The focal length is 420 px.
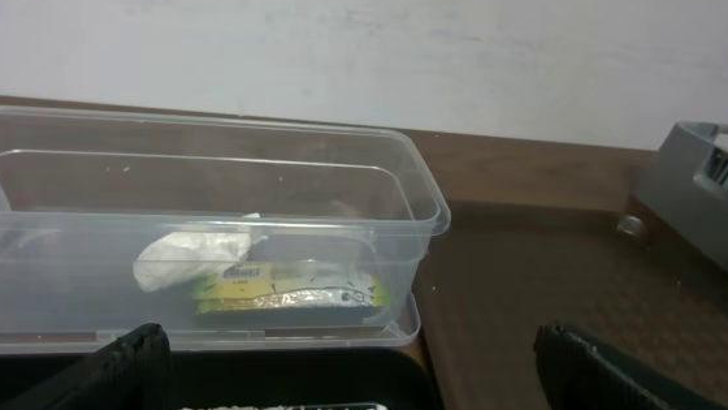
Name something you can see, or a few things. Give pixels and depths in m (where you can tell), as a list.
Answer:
- clear tub (401, 184)
- rack (706, 184): 0.464 m

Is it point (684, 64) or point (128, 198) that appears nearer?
point (128, 198)

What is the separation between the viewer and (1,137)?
294 mm

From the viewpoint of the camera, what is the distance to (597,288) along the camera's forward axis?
381mm

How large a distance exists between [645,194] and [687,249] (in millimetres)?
100

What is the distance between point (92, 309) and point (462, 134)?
522mm

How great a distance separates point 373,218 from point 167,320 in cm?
18.6

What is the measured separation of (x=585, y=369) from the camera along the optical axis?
2.91 inches

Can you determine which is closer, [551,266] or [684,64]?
[551,266]

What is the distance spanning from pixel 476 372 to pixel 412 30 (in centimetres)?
43.2

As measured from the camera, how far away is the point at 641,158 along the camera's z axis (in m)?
0.66

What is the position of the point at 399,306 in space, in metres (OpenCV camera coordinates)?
(0.025, 0.072, 0.303)

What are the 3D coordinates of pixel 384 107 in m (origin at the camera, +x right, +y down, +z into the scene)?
(0.028, -0.140, 0.605)

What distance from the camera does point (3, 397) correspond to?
8.64 inches

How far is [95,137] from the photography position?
315mm

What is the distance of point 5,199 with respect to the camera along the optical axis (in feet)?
1.03

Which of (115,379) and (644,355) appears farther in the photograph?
(644,355)

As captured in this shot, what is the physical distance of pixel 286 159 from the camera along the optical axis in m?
0.35
